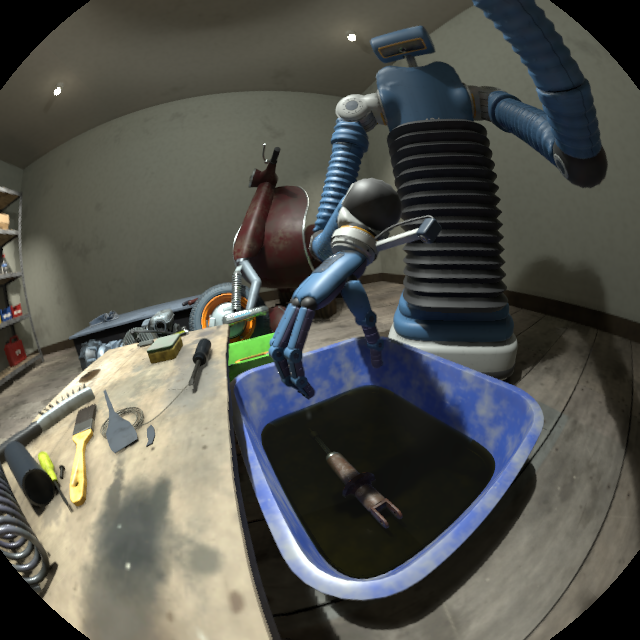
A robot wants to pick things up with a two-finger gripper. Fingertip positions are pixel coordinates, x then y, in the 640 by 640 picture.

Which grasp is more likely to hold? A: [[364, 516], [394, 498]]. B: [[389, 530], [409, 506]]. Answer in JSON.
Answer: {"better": "A", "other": "off_balance"}

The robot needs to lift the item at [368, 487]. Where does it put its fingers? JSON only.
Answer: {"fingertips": [[368, 517], [388, 495]]}

